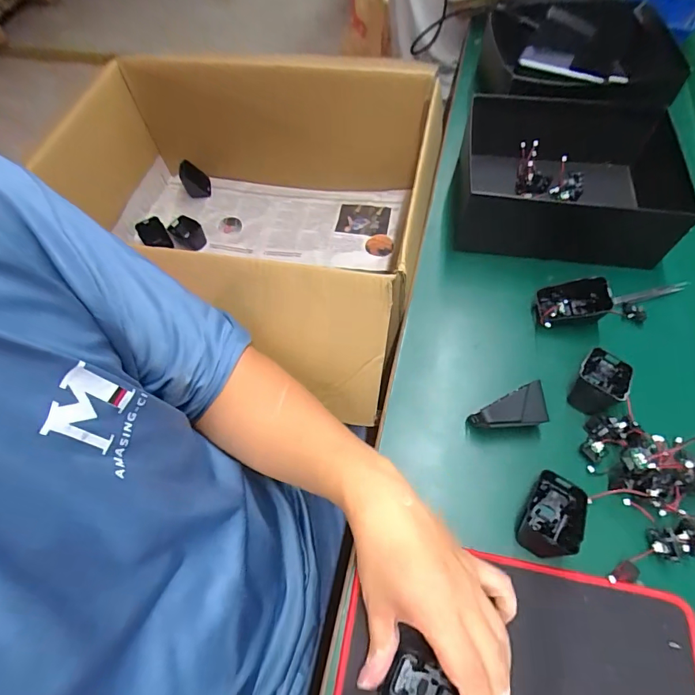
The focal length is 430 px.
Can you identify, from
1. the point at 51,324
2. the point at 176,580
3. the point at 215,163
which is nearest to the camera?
the point at 51,324

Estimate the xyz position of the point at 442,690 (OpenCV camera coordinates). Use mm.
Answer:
(71, 256, 321)

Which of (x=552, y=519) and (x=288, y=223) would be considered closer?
(x=552, y=519)

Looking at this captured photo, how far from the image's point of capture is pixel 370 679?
1.041 ft

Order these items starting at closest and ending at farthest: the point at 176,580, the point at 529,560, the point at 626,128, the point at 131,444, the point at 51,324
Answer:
the point at 51,324 < the point at 131,444 < the point at 176,580 < the point at 529,560 < the point at 626,128

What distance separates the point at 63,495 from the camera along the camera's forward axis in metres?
0.231

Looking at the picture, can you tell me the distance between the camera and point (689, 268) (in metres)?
0.486

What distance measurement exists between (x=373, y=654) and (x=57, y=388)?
287mm

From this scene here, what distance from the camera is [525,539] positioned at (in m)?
0.376

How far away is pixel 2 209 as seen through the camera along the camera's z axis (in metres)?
0.218

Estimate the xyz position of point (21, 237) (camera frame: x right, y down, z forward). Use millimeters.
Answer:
(-170, -57, 224)

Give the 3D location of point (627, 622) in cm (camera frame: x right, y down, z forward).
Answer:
(22.3, 21.9, 34.3)

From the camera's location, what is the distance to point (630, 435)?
0.399 m

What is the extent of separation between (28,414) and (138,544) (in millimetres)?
111

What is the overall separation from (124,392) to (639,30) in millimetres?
800

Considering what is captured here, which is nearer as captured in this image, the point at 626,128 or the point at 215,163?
the point at 626,128

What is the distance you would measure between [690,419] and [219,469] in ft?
1.490

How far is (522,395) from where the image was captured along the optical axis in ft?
1.318

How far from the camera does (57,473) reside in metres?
0.229

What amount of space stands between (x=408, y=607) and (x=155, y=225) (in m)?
0.679

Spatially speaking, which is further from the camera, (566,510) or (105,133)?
(105,133)

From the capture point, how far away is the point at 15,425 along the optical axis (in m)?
0.213

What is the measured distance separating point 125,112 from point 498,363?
68.1 centimetres
